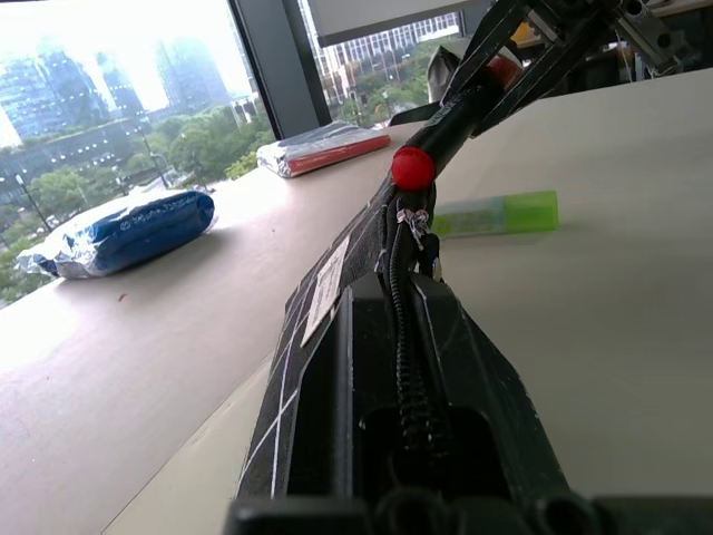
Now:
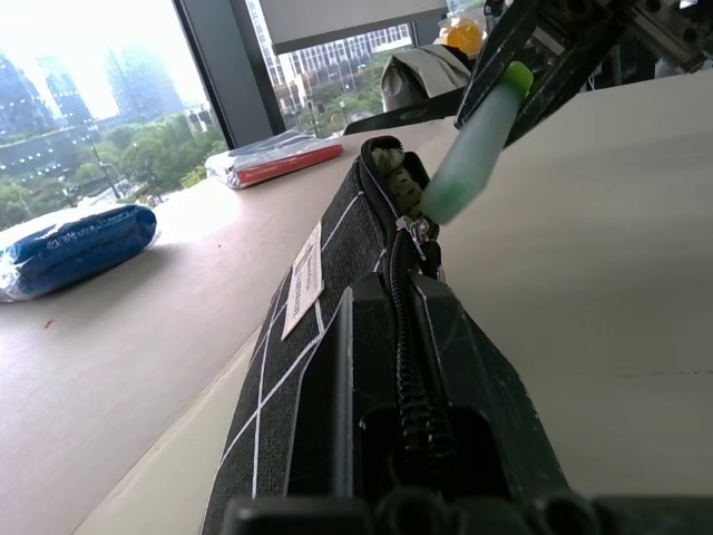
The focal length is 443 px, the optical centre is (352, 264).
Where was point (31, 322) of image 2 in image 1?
[106, 295]
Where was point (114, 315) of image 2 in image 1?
[180, 291]
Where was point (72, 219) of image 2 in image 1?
[141, 202]
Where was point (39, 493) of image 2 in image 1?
[131, 437]
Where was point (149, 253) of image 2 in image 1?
[208, 236]
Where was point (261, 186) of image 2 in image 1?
[310, 175]
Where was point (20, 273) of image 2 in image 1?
[97, 251]
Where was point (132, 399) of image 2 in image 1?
[203, 363]
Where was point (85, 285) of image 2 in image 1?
[150, 264]
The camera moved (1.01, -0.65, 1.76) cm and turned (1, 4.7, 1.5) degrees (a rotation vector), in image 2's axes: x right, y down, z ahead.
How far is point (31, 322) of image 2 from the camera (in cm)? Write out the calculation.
In image 1: (106, 295)
Lens distortion: small
With the camera's turn undone = (106, 295) rotated by (-1, -4.7, -1.5) degrees = (57, 312)
Shift in x = 57 - 31 = 26 px
Pixels from centre = 57 - 352 = -295 px
Depth = (focal length * move right - pixels from centre * move ahead) / shift = (443 * 1.01 - (-295) * 1.76) / 26 = (447.43 - (-519.2)) / 26 = 966.63 / 26 = 37.2 cm
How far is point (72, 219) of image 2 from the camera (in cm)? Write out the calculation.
In image 1: (141, 202)
Lens distortion: small
With the camera's turn undone = (141, 202) rotated by (-1, -4.7, -1.5) degrees = (93, 214)
Shift in x = 93 - 72 = 21 px
Pixels from centre = 93 - 352 = -259 px
Depth = (focal length * move right - pixels from centre * move ahead) / shift = (443 * 1.01 - (-259) * 1.76) / 21 = (447.43 - (-455.84)) / 21 = 903.27 / 21 = 43.0 cm
